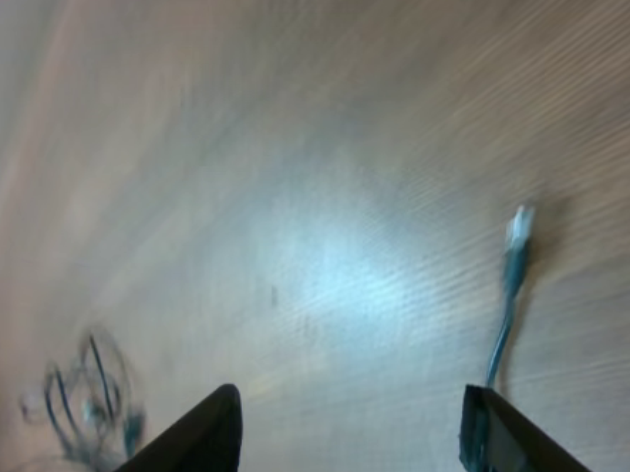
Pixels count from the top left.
(1) What is the depth value of point (518, 269) (cm)? Reply in plain English.
Solution: Depth: 17.3 centimeters.
(2) Find the real distance, not the image one, between point (408, 24) and point (528, 50). Measure in cm. Reply in plain English.
Solution: Roughly 5.5 centimeters.
(3) Range to point (373, 155) (cm)? Reply in plain English.
Solution: Approximately 21.5 centimeters.
(4) Distance of point (302, 59) from the lens (cm)? Reply in plain English.
Solution: Depth: 23.9 centimeters.
